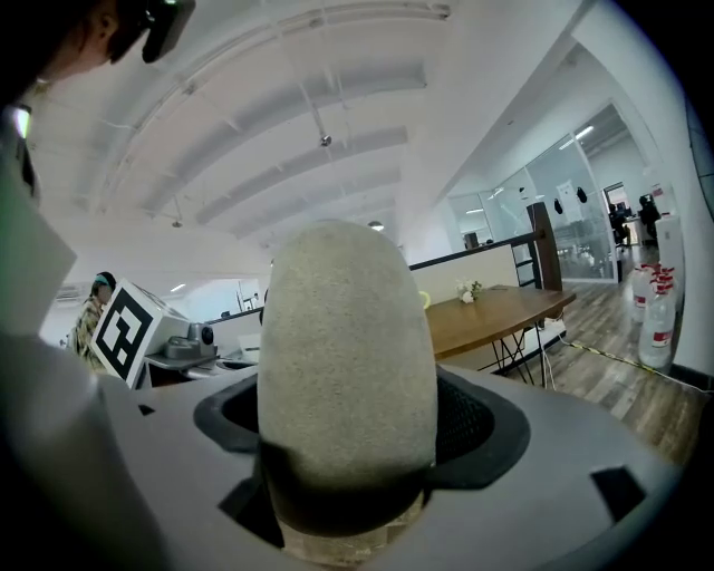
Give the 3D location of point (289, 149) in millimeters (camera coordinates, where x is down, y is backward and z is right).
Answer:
(-2501, -2554, -1245)

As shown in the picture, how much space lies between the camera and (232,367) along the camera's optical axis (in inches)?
5.02

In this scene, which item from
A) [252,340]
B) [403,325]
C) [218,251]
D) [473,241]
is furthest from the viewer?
[218,251]

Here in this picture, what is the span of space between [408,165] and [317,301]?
455.1cm

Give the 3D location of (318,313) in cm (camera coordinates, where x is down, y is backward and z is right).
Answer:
(1.4, -7.7, -1.8)

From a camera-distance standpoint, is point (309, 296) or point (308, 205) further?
point (308, 205)

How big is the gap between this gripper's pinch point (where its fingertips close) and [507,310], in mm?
788

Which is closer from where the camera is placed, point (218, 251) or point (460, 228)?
point (460, 228)

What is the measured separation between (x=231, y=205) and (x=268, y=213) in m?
1.027

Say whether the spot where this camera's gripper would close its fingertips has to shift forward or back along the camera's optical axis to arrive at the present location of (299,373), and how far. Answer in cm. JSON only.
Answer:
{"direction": "back", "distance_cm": 3.7}

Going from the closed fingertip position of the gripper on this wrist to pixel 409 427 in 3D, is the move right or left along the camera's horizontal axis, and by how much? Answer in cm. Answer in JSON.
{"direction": "right", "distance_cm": 3.4}

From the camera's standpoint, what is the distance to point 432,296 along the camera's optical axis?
1.063m

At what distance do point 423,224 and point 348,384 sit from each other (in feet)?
15.219

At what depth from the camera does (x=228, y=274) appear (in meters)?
4.295

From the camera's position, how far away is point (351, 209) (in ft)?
17.018

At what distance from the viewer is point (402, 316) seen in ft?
0.264

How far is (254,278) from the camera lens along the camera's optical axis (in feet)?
17.485

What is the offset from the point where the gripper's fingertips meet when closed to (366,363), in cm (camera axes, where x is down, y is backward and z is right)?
(-1.7, 3.5, 1.2)

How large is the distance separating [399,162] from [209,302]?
21.556 ft

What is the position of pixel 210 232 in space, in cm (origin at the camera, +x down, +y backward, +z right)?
(-140.3, -369.6, -401.9)

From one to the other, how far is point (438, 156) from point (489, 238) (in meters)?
2.247

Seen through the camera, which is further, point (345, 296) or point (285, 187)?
point (285, 187)

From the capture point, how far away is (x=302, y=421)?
0.064 metres

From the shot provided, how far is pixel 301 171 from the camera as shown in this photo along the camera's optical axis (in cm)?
320.1

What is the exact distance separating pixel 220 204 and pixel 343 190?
10.287 ft

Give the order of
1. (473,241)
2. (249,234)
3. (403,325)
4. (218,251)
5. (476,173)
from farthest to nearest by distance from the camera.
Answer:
(249,234) > (218,251) > (476,173) > (473,241) > (403,325)

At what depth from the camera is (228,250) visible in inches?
169.04
